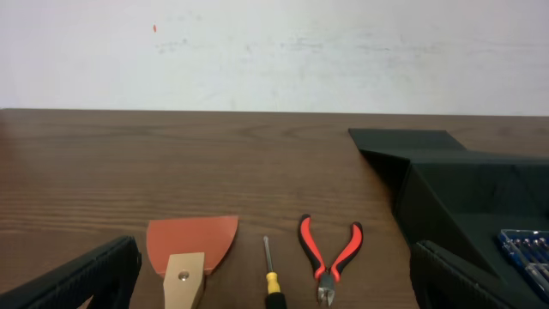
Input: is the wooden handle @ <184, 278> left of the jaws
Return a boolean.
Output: true
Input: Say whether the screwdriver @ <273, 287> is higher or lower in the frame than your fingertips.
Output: lower
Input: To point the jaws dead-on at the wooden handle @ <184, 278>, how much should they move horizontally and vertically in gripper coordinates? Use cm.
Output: left 8.6 centimetres, then down 14.4 centimetres
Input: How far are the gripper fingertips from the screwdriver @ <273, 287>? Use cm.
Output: about 18.1 centimetres
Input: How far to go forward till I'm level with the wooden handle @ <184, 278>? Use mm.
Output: about 109 millimetres
